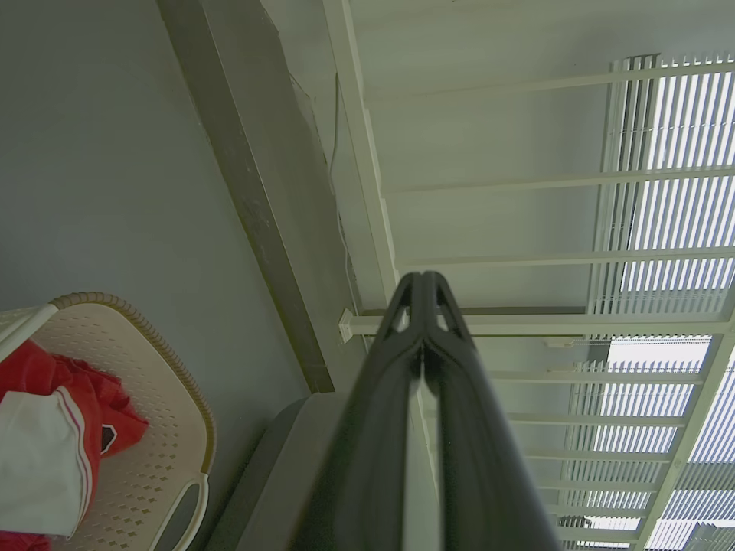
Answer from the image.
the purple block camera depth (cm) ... Not in this picture.
camera range to pixel column 573, row 290 (cm) ... 97.0
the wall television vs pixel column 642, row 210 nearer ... Can't see any wall television.
the basket/pixel column 564, row 457 farther from lens ... pixel column 564, row 457
